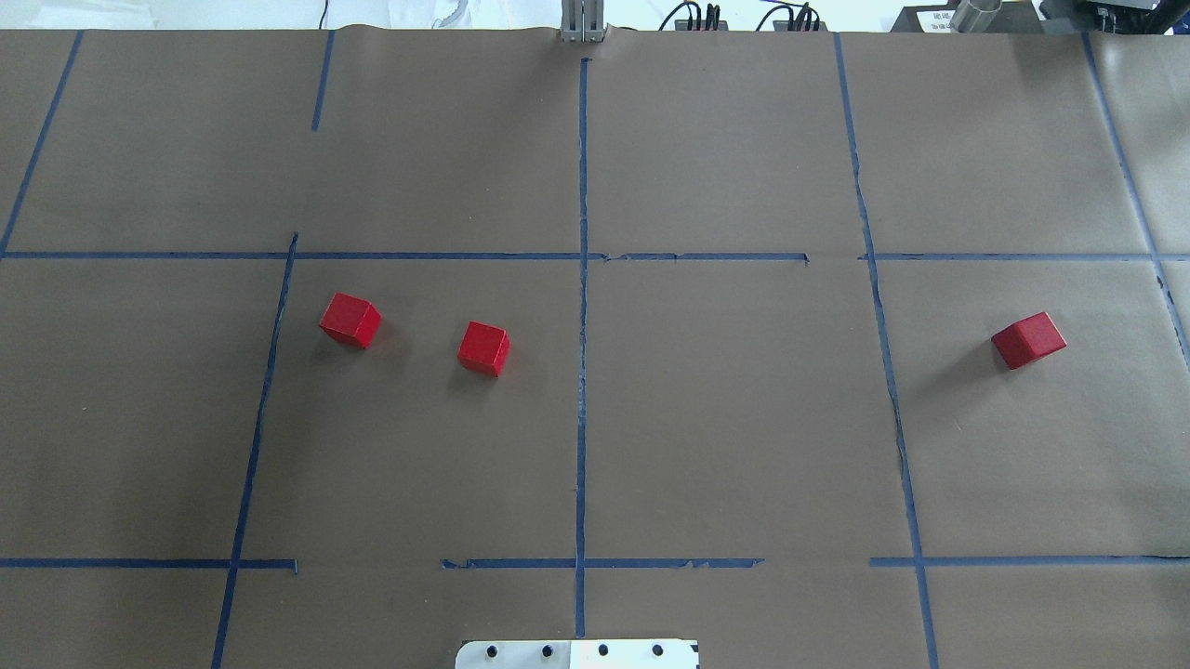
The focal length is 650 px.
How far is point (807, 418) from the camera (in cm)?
82.0
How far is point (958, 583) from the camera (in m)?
0.754
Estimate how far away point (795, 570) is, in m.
0.757
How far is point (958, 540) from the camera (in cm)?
76.9
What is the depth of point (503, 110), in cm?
98.1
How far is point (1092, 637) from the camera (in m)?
0.735
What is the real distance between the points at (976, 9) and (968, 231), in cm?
43.5
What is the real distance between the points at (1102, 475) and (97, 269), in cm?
133.1
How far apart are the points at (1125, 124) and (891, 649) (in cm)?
85.6
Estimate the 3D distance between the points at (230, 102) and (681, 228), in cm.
70.7
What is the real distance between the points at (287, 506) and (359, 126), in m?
0.551
